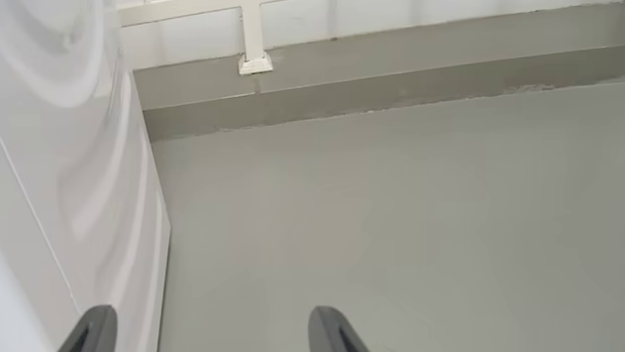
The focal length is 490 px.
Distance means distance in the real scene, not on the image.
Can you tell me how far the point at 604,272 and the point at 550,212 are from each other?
0.427ft

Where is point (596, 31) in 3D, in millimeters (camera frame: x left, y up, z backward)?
(-548, 273, -1174)

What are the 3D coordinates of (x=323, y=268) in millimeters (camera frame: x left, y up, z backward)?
(-16, -128, -690)

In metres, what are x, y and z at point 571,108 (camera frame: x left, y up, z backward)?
(-0.460, 0.112, -1.049)

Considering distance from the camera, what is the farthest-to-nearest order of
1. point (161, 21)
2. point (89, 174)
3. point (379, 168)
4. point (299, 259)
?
1. point (161, 21)
2. point (379, 168)
3. point (299, 259)
4. point (89, 174)

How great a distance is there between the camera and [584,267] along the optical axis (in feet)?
2.242

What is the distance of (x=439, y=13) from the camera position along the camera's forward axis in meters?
1.293

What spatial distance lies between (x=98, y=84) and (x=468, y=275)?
19.92 inches

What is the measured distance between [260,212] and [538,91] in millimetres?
632

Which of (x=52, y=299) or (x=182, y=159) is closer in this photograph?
(x=52, y=299)

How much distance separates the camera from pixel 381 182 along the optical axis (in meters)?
0.867

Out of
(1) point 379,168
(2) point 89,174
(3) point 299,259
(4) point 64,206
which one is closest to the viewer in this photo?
(4) point 64,206

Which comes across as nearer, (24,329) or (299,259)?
(24,329)

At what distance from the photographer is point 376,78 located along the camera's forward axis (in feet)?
3.512

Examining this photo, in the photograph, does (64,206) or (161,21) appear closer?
(64,206)

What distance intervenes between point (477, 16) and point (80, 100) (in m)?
1.098

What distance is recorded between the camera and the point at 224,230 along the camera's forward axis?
769mm

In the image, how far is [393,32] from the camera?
1.285 metres

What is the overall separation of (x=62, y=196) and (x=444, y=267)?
51.5 cm

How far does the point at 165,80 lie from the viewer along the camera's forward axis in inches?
45.42

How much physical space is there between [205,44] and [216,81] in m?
0.139

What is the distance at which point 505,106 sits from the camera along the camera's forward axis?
107.6cm

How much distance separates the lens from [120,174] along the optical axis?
497mm
